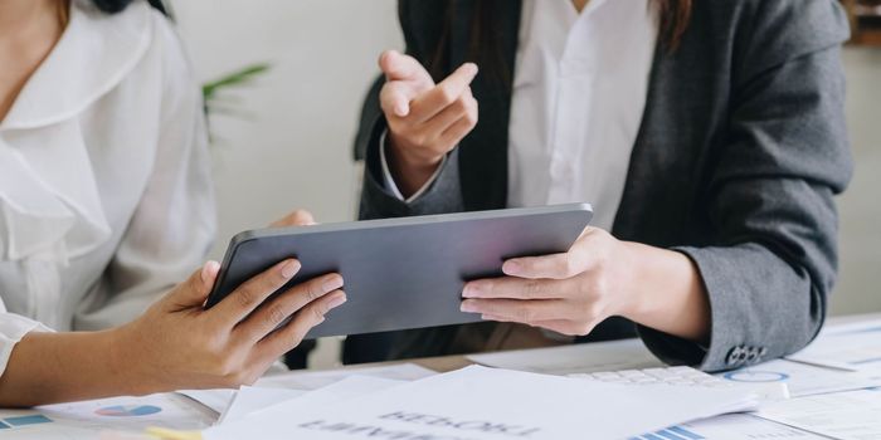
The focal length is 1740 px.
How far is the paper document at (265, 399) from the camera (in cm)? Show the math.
Endpoints: (217, 424), (305, 391)
Real size ≈ 6.8 cm
Size in the image = √((305 − 217)² + (424 − 391)²) = 94 px
Distance = focal length × real size ÷ size in the image = 1740 × 6.8 ÷ 94 = 125.9 cm
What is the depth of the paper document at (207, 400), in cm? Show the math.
Endpoints: (177, 392), (237, 392)
Real size ≈ 4.7 cm
Size in the image = 237 − 177 = 60 px
Distance = focal length × real size ÷ size in the image = 1740 × 4.7 ÷ 60 = 136.3 cm
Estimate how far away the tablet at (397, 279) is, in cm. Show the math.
Endpoints: (216, 277), (572, 245)
Real size ≈ 25.7 cm
Size in the image = √((572 − 216)² + (277 − 245)²) = 357 px
Distance = focal length × real size ÷ size in the image = 1740 × 25.7 ÷ 357 = 125.3 cm
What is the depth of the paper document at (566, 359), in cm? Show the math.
Endpoints: (480, 364), (649, 350)
Real size ≈ 14.9 cm
Size in the image = √((649 − 480)² + (364 − 350)²) = 170 px
Distance = focal length × real size ÷ size in the image = 1740 × 14.9 ÷ 170 = 152.5 cm
